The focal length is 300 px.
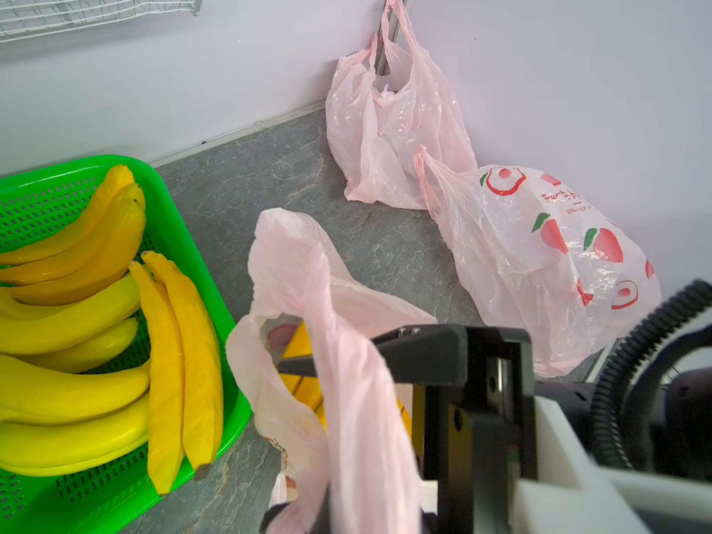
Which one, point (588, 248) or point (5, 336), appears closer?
point (5, 336)

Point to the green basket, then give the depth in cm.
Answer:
(187, 240), 36.1 cm

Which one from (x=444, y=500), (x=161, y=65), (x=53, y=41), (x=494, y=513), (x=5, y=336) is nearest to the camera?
(x=494, y=513)

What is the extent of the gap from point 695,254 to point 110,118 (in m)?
0.919

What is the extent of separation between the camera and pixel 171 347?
315 millimetres

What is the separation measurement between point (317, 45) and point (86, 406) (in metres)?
0.627

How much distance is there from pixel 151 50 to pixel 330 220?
338 mm

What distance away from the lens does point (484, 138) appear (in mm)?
621

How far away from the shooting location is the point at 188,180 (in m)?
0.511

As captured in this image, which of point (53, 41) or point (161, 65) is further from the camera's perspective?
point (161, 65)

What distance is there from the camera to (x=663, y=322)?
9.2 centimetres

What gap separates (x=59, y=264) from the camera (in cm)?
37.2

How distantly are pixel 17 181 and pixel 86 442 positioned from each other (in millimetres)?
293

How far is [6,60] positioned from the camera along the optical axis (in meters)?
0.340

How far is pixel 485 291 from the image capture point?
485 millimetres

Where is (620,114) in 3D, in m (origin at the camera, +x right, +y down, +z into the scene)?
(0.405, -0.219, 0.450)

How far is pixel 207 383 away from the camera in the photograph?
0.298 meters

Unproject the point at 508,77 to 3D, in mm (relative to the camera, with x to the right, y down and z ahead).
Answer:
(278, -322, 537)
